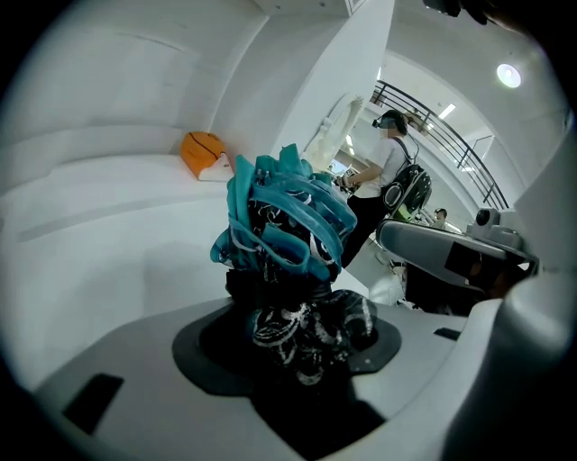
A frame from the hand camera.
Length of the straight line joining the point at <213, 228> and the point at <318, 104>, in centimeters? Approx. 90.7 centimeters
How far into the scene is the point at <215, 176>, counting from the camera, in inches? Approx. 10.3 inches
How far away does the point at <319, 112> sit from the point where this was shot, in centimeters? Approx. 69.8 centimeters
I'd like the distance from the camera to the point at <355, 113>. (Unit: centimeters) Approx. 99.0 centimeters
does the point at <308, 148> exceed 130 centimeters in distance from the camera No
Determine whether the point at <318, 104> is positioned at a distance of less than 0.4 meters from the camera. No
